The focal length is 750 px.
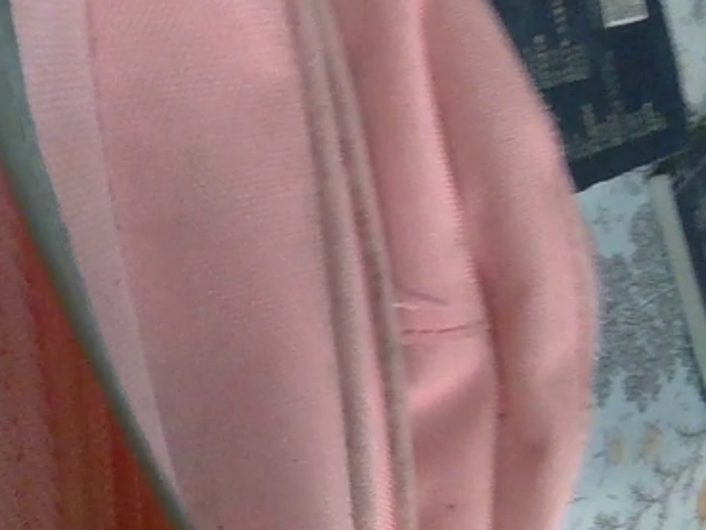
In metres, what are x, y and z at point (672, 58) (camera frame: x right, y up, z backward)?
(0.119, 0.077, -0.299)

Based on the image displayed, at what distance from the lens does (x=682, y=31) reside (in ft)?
1.152

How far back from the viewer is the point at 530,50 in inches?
9.61

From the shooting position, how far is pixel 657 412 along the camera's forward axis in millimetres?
328

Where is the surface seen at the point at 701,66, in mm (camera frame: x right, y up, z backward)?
(158, 90, -363)

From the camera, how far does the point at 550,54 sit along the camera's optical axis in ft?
0.820

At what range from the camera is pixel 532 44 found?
24.5 cm

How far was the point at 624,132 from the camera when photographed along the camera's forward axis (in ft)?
0.899

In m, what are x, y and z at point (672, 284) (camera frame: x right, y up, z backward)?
(0.139, -0.009, -0.340)

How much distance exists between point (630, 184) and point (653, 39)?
2.21 inches

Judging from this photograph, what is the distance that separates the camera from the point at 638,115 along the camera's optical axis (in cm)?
28.0

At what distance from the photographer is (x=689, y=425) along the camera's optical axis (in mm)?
349

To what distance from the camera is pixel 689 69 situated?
35.5 cm
